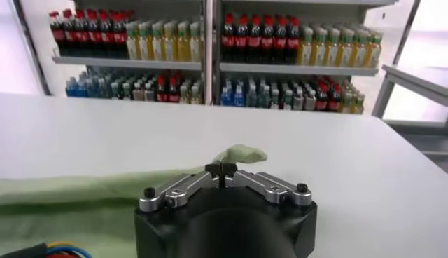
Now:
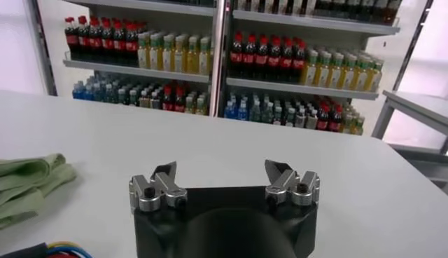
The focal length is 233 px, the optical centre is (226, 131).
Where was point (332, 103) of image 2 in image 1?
[331, 82]
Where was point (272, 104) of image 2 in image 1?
[269, 88]
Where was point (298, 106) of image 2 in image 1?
[296, 88]
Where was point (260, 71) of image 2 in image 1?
[253, 54]
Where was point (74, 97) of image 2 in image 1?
[67, 94]
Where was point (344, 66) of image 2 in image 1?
[342, 42]
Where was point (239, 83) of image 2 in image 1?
[233, 67]
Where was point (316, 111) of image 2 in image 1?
[314, 92]
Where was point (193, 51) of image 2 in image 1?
[183, 38]
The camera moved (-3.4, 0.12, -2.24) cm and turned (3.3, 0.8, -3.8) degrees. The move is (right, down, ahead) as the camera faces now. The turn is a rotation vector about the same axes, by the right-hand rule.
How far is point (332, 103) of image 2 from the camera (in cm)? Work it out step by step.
Same point in image 1: (331, 82)
Lens distortion: small
Without the rotation = (331, 82) rotated by (-3.3, -0.8, 3.8) degrees = (329, 103)
Disparity in x = 329 - 332 = -3 px, too small to triangulate
Depth: about 147.7 cm
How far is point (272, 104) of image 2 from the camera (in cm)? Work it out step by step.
Same point in image 1: (269, 88)
Lens distortion: small
Without the rotation = (269, 88) rotated by (-3.3, -0.8, 3.8) degrees = (268, 105)
Disparity in x = 268 - 272 = -4 px, too small to triangulate
Depth: about 141.3 cm
